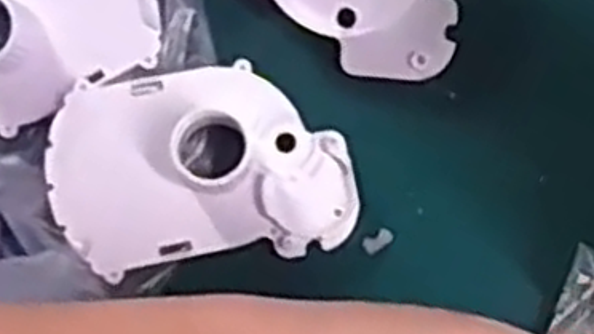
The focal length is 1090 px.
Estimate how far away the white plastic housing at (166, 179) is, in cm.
38.6
